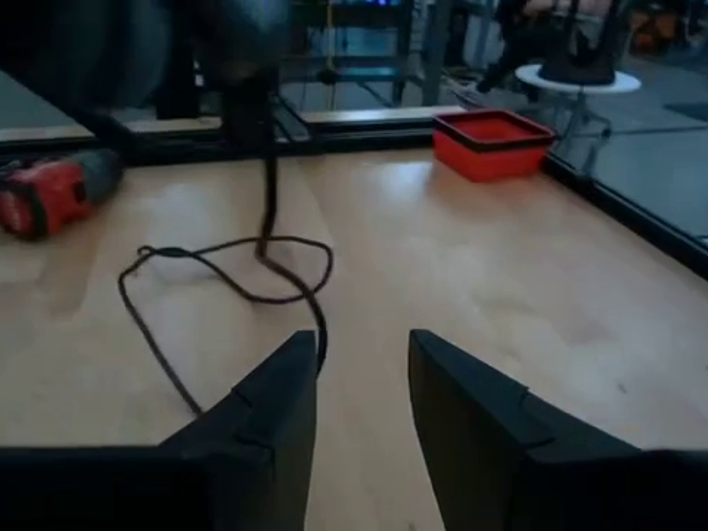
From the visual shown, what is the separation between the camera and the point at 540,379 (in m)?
0.32

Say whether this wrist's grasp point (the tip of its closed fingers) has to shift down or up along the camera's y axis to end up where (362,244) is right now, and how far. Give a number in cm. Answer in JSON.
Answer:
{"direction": "up", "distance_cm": 3.9}

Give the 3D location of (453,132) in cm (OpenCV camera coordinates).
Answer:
(11.8, -16.0, 58.5)

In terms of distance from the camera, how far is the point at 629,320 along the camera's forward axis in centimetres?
38.1

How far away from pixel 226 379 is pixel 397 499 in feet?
0.42

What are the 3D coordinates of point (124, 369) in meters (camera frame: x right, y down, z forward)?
(-0.151, 0.068, 0.303)

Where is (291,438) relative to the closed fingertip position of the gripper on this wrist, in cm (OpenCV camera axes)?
(-1.1, 0.6, -4.0)

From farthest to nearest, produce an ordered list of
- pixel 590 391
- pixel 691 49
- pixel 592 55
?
pixel 691 49 → pixel 592 55 → pixel 590 391

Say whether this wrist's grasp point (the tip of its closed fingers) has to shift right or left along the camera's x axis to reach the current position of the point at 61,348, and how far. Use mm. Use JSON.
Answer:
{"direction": "left", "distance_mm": 204}

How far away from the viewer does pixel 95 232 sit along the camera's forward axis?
0.44 meters

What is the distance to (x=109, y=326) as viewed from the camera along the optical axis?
33.5cm

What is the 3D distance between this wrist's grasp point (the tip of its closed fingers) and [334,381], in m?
0.21

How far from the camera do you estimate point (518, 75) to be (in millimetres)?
1774

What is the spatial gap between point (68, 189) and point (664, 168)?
3122 mm

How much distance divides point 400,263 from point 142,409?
0.24 meters

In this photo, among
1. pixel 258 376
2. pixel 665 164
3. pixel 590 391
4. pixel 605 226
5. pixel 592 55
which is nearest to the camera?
pixel 258 376

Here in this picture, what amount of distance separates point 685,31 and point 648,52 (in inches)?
12.52

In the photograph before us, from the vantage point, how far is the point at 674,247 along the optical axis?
464mm

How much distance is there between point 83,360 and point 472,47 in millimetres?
4121

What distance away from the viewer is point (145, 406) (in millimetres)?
280

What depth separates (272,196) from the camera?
51.6cm

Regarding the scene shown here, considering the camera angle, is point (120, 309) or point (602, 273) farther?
point (602, 273)

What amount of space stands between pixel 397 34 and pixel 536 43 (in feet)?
2.71

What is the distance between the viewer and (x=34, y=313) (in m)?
0.34

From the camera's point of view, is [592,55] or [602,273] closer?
[602,273]

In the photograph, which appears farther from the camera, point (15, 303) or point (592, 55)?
point (592, 55)

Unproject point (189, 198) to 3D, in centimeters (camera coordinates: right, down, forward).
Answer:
(-18.0, -7.3, 51.0)
